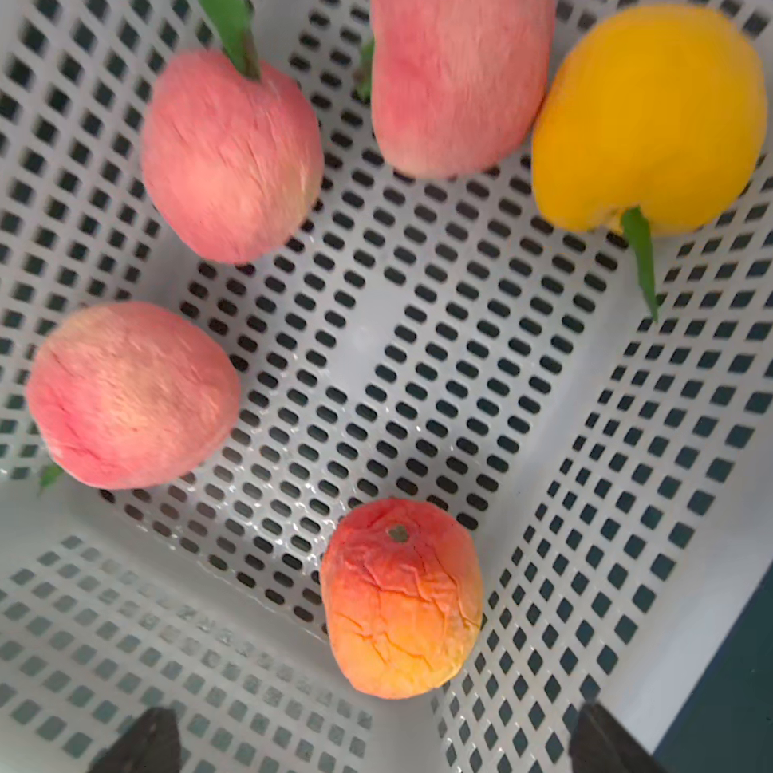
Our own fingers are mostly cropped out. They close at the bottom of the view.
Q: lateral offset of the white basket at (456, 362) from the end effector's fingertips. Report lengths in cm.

4.0 centimeters right, approximately.

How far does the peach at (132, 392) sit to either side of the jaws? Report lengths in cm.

Maybe 8.4 centimeters left.

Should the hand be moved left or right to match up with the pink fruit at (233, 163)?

Easy: left.

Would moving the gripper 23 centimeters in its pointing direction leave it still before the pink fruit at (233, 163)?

no

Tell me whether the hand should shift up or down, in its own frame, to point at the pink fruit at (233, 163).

Go up.

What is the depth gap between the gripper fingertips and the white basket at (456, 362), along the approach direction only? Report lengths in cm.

I'd say 17.4 centimeters.

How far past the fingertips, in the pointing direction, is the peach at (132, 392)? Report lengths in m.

0.112 meters along the approach axis.

